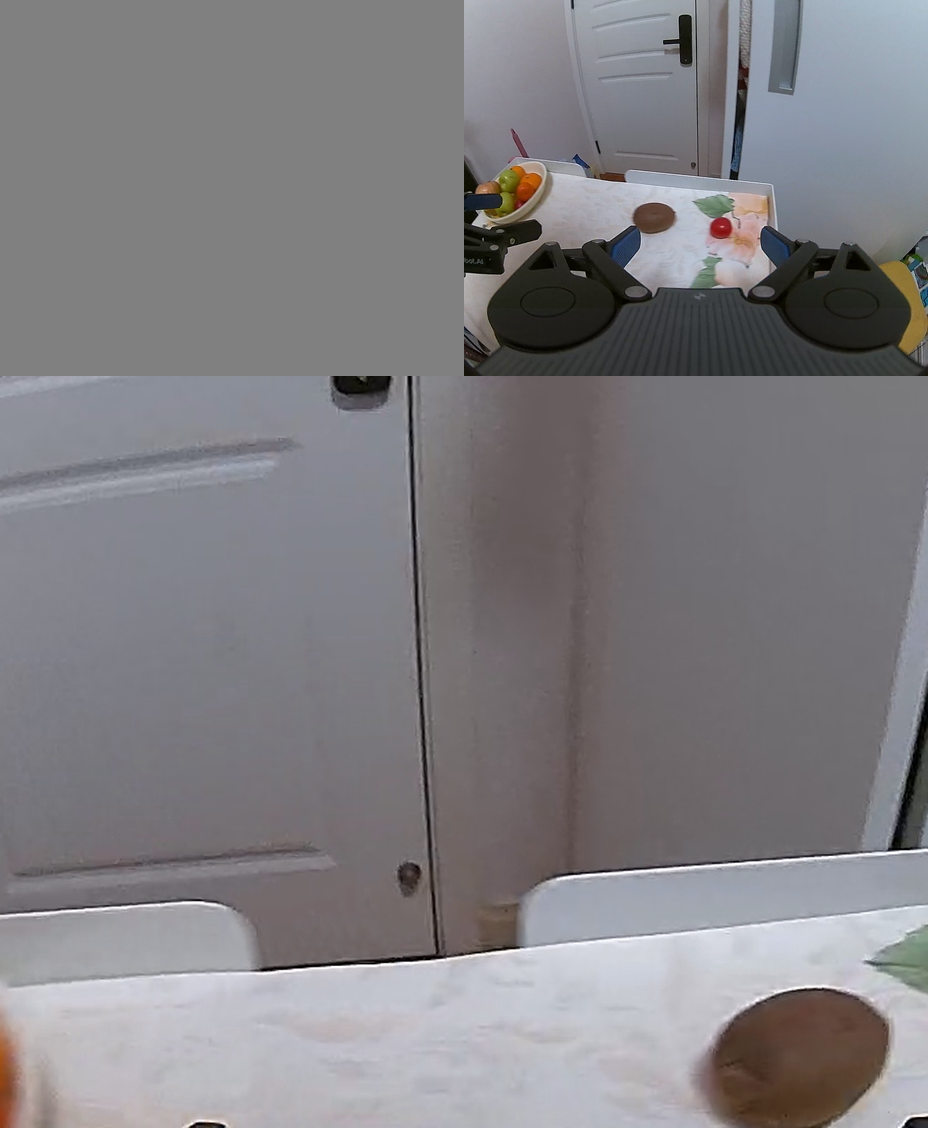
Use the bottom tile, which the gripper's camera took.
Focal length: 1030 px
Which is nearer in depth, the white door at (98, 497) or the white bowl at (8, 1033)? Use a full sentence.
Between the white door at (98, 497) and the white bowl at (8, 1033), the one closer to the camera is the white bowl.
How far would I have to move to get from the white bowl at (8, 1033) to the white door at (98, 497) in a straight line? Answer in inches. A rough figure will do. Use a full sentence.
distance from the white bowl at (8, 1033) to the white door at (98, 497) is roughly 38 inches
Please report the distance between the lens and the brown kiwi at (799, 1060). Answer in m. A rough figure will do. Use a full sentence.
The camera is separated from the brown kiwi at (799, 1060) by 0.31 metres.
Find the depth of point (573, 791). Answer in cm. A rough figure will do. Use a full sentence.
The distance from the camera to point (573, 791) is 141 centimetres.
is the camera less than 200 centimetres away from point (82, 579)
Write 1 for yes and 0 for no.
1
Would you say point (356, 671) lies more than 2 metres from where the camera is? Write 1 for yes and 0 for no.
0
